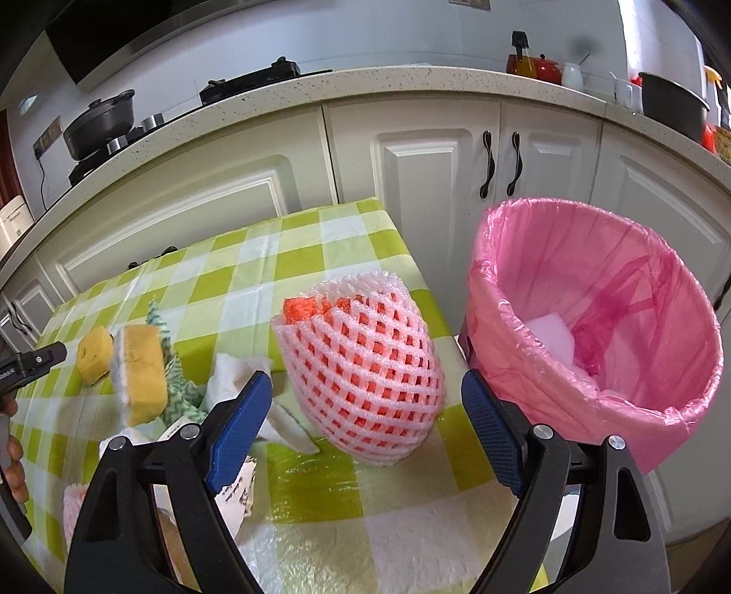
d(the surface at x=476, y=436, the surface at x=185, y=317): 12 inches.
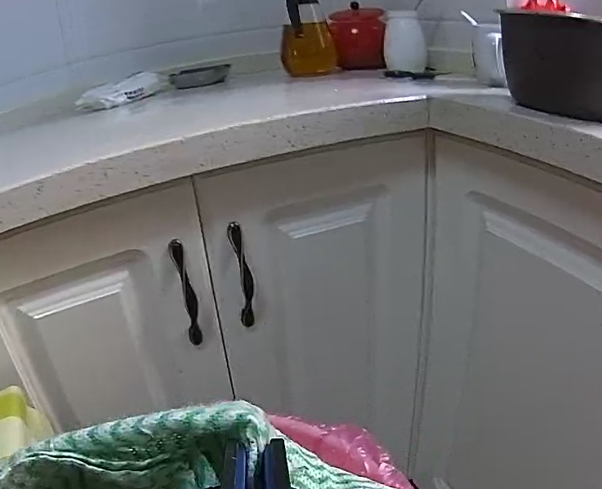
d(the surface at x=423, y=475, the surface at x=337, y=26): 33 inches.
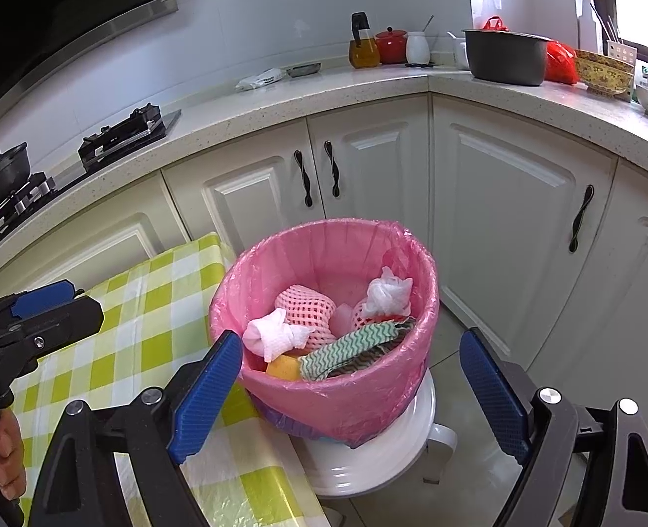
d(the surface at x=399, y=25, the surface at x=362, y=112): 24 inches.
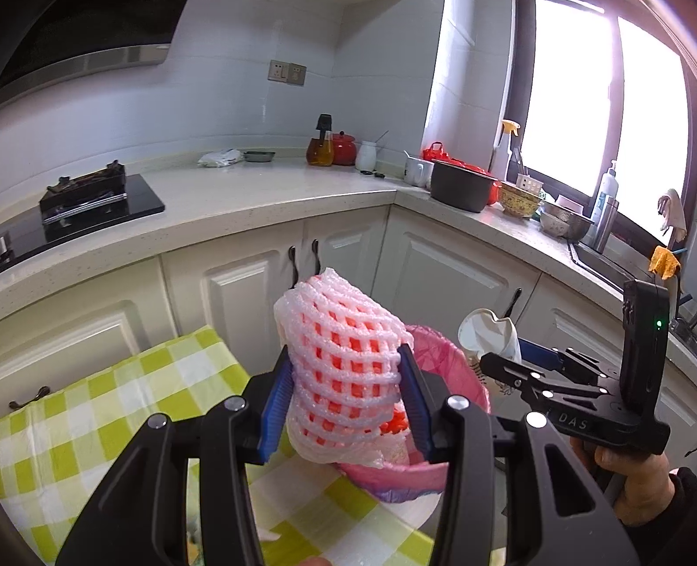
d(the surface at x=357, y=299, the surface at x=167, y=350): 16 inches.
